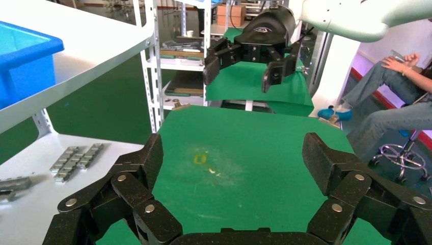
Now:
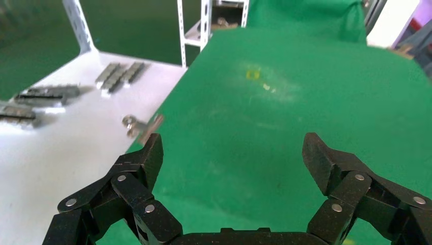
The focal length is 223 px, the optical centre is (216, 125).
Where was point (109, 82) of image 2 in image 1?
[65, 168]
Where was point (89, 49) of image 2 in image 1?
[48, 132]
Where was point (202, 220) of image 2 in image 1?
out of view
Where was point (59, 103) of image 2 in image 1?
[6, 200]
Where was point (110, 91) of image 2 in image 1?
[65, 179]
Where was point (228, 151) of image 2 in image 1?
out of view
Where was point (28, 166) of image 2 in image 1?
out of view
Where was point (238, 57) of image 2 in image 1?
[188, 140]
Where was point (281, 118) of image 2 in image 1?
[223, 204]
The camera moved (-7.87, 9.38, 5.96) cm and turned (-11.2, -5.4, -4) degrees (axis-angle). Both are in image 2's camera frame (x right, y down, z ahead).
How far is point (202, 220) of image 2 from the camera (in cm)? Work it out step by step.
Match in image 1: out of view, so can't triangulate
Depth by eye ≈ 30.3 cm
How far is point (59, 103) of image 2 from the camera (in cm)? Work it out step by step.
Match in image 1: (6, 200)
Lens distortion: small
Corrected for the turn = (6, 200) rotated by (11.2, 5.4, 4) degrees = (46, 138)
Parallax in y = 138 - 103 = 35 px
Pixels from centre = 138 - 125 = 13 px
Depth = (focal length × move down - pixels from centre × move ahead) / parallax = (223 × 9.38 - 13 × 5.96) / 35 = (2091.74 - 77.48) / 35 = 2014.26 / 35 = 57.6 cm
